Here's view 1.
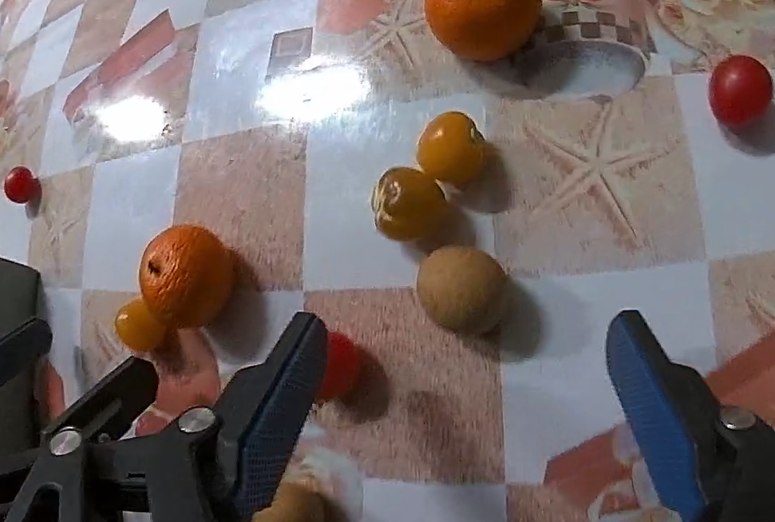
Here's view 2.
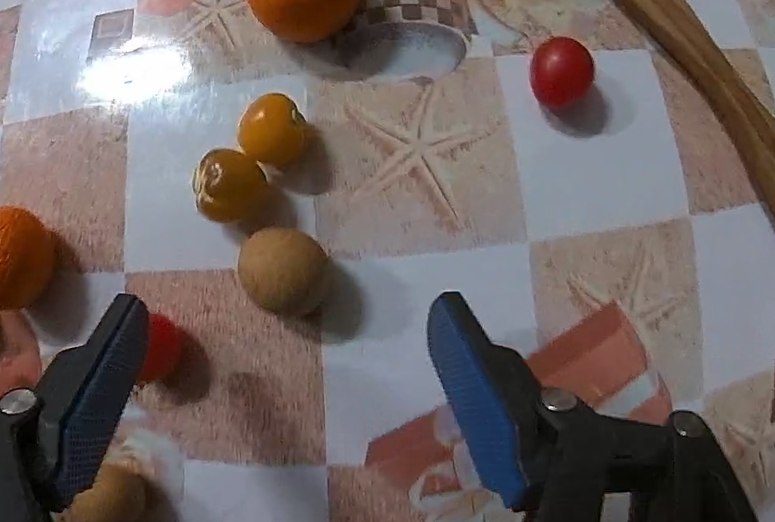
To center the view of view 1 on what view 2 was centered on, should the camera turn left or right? right
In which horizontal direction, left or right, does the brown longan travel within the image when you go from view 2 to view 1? right
